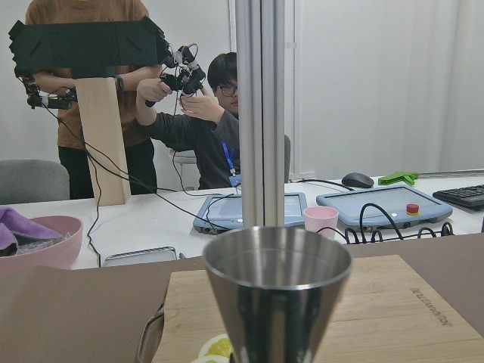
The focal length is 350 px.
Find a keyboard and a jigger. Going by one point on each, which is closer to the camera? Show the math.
Keyboard: pixel (470, 197), depth ≈ 97.4 cm
Jigger: pixel (277, 277), depth ≈ 17.2 cm
Compare the depths: 17.2 < 97.4
Closer to the camera: jigger
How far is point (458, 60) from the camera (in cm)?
206.3
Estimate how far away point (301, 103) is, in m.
2.393
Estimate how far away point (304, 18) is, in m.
2.240
